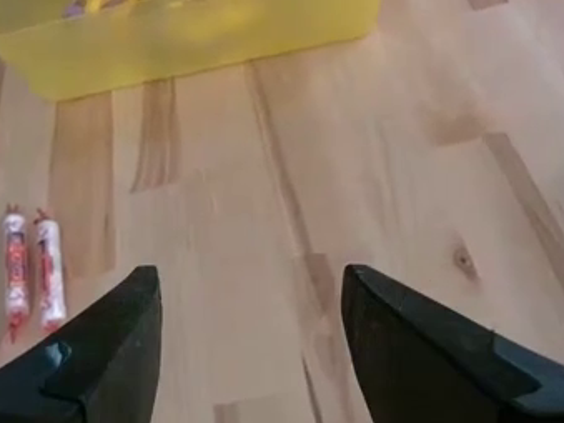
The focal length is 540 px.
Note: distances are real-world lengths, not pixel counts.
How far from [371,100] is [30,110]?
231 millimetres

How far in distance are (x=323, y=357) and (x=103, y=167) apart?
6.93 inches

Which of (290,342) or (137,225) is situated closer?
(290,342)

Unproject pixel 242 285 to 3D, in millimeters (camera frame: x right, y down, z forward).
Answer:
(-21, 37, 273)

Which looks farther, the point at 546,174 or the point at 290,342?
the point at 546,174

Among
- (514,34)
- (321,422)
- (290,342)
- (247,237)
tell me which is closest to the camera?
(321,422)

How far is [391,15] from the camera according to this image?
1.198ft

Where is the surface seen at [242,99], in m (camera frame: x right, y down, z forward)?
(-0.026, -0.071, 0.342)

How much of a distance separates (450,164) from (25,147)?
263mm

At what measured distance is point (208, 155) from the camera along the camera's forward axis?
0.320m

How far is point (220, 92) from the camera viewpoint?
348 mm

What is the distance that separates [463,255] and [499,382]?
0.209m

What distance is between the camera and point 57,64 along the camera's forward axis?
33.2 cm

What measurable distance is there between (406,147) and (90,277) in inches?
7.34

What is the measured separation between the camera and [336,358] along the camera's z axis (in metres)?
0.249

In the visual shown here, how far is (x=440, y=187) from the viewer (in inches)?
11.44

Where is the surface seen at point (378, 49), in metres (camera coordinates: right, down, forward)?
(0.060, -0.102, 0.350)

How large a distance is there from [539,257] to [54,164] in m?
0.277

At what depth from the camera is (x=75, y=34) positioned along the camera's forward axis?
1.036 ft

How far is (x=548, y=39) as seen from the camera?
336 millimetres

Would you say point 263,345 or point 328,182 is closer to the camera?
point 263,345

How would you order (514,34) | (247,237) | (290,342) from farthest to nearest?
(514,34) → (247,237) → (290,342)

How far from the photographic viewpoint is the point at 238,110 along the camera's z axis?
0.337 metres
